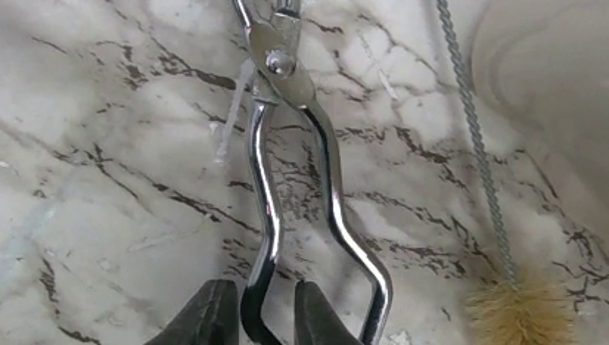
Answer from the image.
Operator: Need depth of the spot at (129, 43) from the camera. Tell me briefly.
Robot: The spot at (129, 43) is at a depth of 5.2 inches.
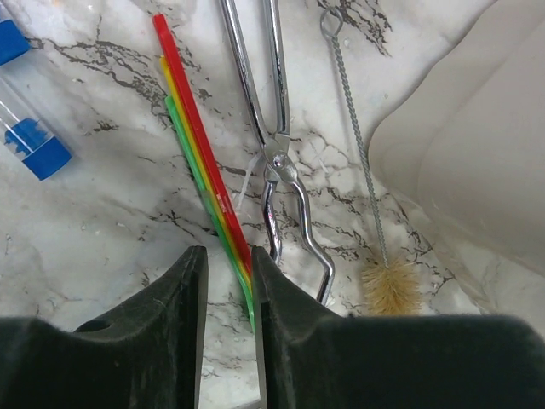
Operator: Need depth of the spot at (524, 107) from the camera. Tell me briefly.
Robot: The spot at (524, 107) is at a depth of 4.3 inches.
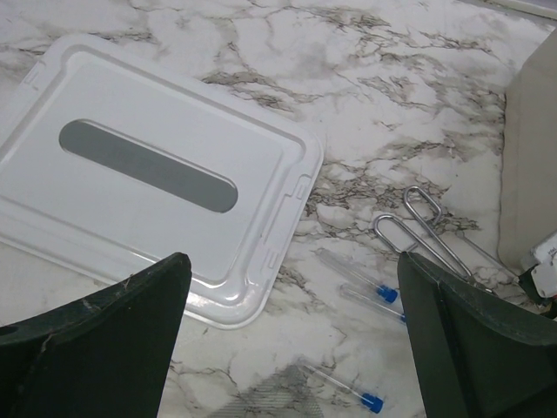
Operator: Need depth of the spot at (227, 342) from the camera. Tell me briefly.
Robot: The spot at (227, 342) is at a depth of 13.2 inches.
